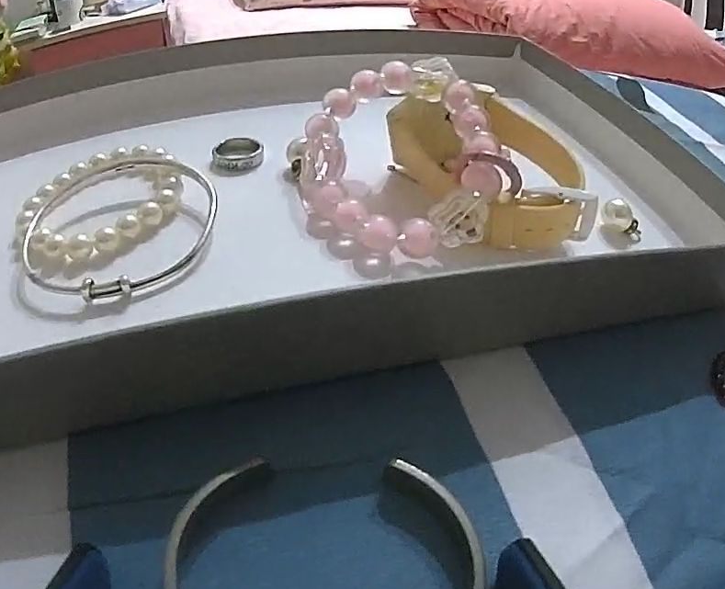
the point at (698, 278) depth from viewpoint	17 cm
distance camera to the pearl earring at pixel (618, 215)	21 cm
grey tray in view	yes
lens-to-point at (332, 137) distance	21 cm
